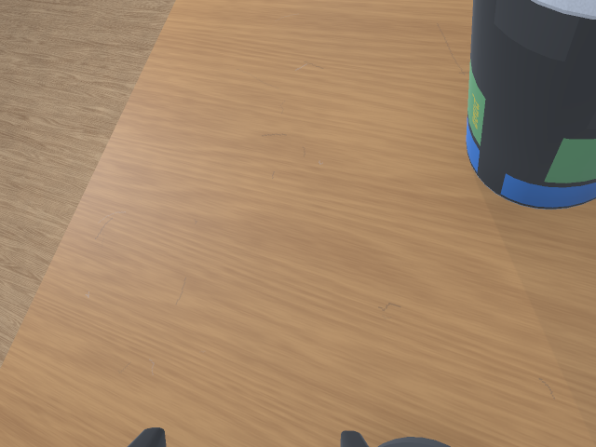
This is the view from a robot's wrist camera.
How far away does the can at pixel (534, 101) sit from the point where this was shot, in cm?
Around 13.1 centimetres.

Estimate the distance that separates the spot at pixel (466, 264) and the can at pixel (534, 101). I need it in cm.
Close to 8.8 centimetres.

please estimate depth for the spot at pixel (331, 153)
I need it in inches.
It's about 9.4 inches away.

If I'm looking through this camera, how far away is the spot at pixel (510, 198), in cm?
I'd say 19.8 centimetres.

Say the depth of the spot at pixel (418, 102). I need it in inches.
It's 9.2 inches away.

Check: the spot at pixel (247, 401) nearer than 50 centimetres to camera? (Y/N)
Y

